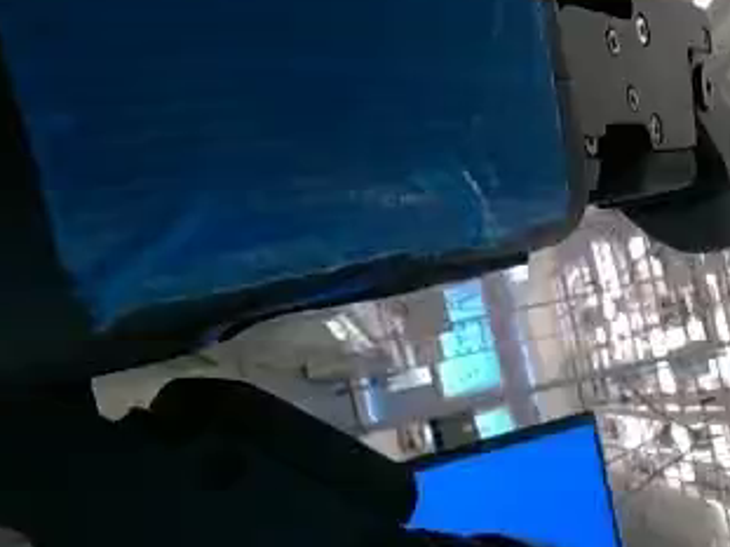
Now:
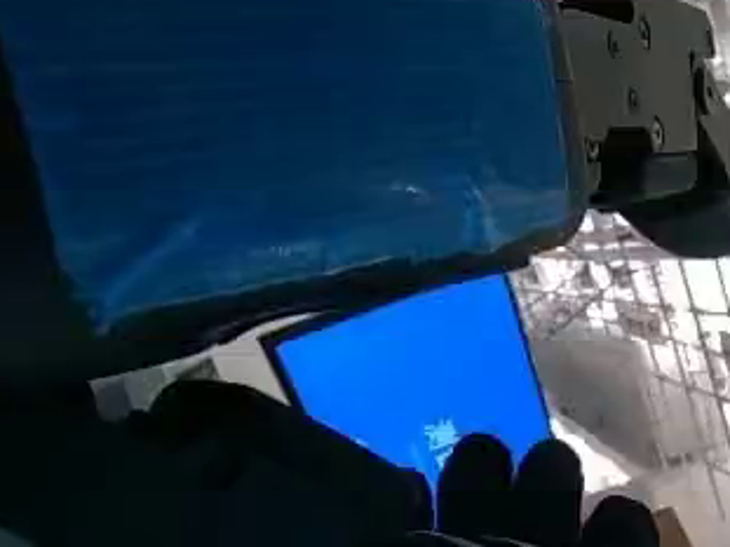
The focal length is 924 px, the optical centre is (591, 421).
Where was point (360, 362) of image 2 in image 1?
[451, 505]
